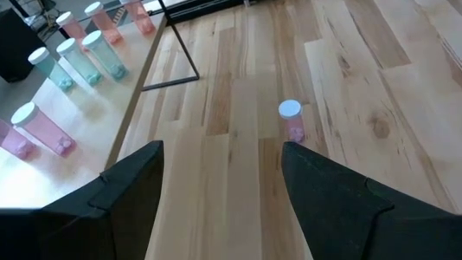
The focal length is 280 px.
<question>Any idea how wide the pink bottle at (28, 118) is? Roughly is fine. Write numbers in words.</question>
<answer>One inch.</answer>
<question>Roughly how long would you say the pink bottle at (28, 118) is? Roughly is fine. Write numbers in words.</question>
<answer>Three inches.</answer>
